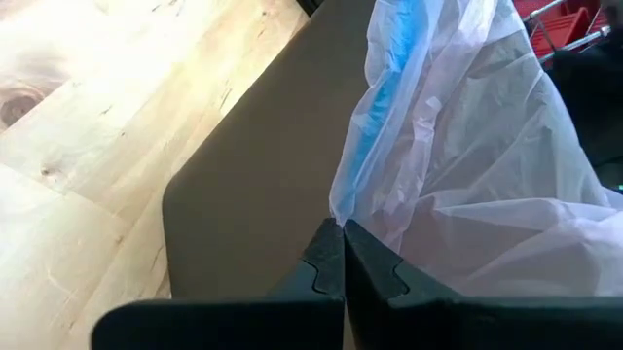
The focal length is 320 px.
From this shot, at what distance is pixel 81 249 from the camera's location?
0.190 meters

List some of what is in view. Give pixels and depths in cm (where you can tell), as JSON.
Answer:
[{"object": "blue strip", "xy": [375, 115], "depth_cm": 11.7}, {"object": "tall grey-brown plastic bin", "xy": [253, 185]}]

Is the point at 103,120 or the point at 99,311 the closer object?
the point at 99,311

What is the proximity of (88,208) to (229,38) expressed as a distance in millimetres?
249

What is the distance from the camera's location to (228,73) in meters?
0.342

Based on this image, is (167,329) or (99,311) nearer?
(167,329)

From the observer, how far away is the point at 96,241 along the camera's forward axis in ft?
0.649

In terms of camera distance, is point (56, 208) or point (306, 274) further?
point (56, 208)

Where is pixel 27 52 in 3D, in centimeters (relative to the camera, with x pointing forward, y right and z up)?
(20.3, -18.6, 8.2)

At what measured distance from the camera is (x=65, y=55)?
0.722 ft

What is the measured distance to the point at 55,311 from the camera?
17.2cm

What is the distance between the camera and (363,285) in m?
0.071

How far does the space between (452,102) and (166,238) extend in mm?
209

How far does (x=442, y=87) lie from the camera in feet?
0.513

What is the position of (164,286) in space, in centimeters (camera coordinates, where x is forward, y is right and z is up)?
(22.1, -10.5, -7.6)

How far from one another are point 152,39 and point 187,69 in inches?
1.47

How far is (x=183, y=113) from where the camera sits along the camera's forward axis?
281 millimetres
